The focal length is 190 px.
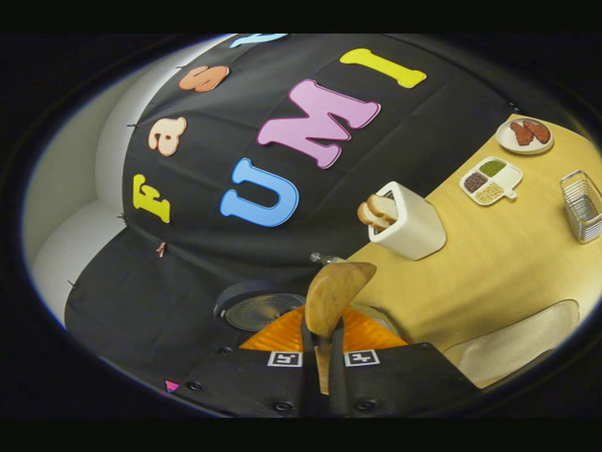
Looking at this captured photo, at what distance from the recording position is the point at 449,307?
238 mm

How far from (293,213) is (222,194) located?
0.312 m

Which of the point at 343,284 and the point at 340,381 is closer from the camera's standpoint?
the point at 340,381

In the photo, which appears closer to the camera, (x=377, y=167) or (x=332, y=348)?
(x=332, y=348)

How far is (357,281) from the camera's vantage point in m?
0.104

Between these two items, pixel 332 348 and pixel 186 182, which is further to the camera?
pixel 186 182

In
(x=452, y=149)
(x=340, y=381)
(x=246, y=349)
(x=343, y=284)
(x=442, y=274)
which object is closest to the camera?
(x=340, y=381)

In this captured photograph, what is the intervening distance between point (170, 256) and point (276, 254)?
0.603 meters

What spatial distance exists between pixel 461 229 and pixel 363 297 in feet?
1.223

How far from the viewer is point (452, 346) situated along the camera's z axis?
0.548 feet

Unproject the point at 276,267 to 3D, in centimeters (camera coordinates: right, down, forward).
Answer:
(-12.7, 23.1, 93.3)

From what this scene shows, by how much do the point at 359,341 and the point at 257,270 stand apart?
0.901 m

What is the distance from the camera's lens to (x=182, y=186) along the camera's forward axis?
2.327 feet

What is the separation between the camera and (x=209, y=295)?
88.2cm

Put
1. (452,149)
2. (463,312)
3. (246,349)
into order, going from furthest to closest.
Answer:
(452,149) → (463,312) → (246,349)

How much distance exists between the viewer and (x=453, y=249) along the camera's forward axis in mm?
303

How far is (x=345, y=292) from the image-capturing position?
0.333ft

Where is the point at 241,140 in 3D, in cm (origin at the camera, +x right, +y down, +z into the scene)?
(-21.2, -34.0, 56.6)

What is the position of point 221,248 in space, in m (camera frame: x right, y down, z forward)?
(-0.389, 0.113, 0.853)

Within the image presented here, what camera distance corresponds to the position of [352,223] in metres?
0.735

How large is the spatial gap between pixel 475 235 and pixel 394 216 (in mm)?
195

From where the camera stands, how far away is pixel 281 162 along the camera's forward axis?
2.007ft

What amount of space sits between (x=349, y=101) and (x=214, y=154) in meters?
0.515
